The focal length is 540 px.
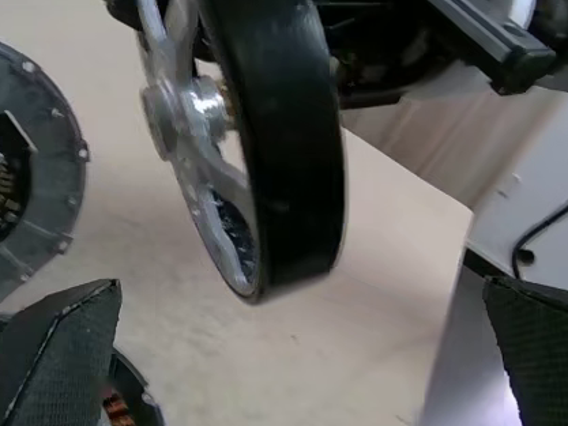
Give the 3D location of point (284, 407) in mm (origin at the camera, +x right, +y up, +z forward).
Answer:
(0, -92, 247)

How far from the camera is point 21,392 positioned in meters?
0.059

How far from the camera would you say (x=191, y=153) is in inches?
4.19

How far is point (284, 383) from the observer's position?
0.852 feet

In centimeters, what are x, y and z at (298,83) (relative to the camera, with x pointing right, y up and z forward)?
(0.2, 1.8, 7.7)

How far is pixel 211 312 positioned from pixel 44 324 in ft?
0.672

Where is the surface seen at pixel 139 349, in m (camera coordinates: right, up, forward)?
(-0.065, -0.061, 0.232)

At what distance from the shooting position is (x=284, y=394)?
25.4 centimetres

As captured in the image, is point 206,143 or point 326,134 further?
point 206,143

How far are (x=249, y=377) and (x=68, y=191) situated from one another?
126mm

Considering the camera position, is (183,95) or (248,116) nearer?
(248,116)

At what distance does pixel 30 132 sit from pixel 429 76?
12.5cm

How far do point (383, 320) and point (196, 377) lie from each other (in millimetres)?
148

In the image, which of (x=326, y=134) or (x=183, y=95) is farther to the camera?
(x=183, y=95)

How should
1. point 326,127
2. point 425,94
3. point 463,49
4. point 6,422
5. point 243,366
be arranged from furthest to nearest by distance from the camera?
point 243,366 > point 425,94 > point 463,49 > point 326,127 > point 6,422

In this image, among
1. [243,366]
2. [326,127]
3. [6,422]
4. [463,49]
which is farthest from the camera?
[243,366]

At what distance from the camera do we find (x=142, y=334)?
0.788ft

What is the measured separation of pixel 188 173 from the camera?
4.48 inches

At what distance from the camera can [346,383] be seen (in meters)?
0.282

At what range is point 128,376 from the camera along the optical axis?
0.184 meters

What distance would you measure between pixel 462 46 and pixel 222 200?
7.5 cm

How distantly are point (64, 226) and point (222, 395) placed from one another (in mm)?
106

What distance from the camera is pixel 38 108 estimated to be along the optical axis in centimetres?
16.4
